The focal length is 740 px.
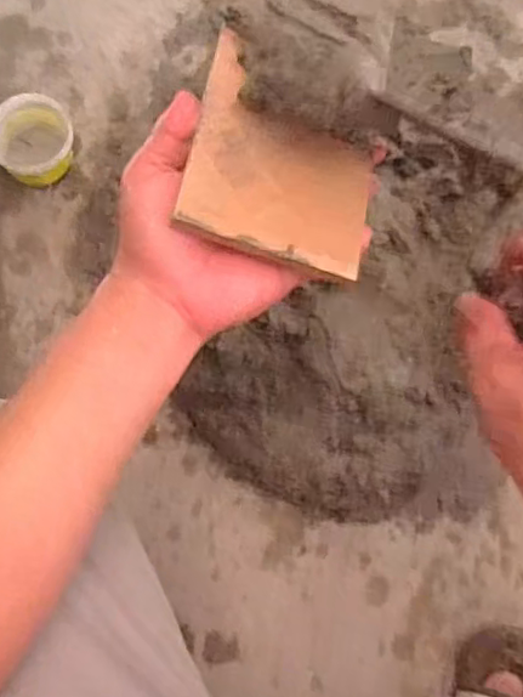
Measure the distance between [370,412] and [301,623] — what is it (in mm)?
208

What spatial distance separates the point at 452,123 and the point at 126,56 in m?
0.343

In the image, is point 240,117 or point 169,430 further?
point 169,430

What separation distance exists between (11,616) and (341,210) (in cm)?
25.5

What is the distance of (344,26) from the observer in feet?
1.383

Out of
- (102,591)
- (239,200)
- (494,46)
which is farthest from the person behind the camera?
(494,46)

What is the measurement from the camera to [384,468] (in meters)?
0.707

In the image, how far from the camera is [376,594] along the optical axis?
2.444 feet

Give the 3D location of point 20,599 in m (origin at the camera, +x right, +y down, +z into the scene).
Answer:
(-0.109, 0.112, 0.335)

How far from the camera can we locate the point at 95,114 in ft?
2.482

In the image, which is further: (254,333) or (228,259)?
(254,333)

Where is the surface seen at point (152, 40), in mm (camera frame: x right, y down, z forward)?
(-119, -338, 777)

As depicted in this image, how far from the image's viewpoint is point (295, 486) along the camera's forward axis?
70.4 centimetres

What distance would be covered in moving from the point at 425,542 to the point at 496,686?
5.07 inches

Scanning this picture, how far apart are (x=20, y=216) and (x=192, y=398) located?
25.2cm

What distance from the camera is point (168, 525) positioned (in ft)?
2.352

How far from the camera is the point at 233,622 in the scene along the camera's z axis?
72.0 cm

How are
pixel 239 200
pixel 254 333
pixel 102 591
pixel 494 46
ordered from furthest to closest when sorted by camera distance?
1. pixel 494 46
2. pixel 254 333
3. pixel 102 591
4. pixel 239 200

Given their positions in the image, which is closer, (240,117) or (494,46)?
(240,117)

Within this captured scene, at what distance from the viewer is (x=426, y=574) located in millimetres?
755

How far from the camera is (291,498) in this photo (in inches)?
27.92

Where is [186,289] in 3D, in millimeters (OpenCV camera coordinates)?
(-40, -31, 382)

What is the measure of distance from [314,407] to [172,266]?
0.328 m
